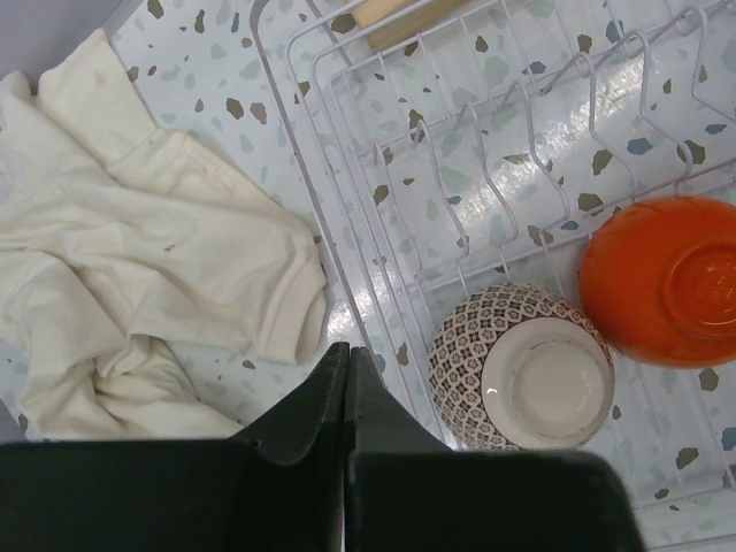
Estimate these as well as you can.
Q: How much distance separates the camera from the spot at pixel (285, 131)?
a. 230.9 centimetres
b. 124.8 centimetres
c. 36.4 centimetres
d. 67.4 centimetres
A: c.
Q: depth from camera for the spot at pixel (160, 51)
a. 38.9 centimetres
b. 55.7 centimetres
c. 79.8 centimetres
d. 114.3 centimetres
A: a.
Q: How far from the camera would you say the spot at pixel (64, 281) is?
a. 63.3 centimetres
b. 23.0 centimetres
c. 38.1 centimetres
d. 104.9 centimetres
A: c.
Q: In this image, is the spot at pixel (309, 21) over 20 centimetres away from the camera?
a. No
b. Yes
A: b.
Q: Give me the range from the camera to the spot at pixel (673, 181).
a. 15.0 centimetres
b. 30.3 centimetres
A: b.
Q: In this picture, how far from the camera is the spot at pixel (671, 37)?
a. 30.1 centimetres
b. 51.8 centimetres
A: a.
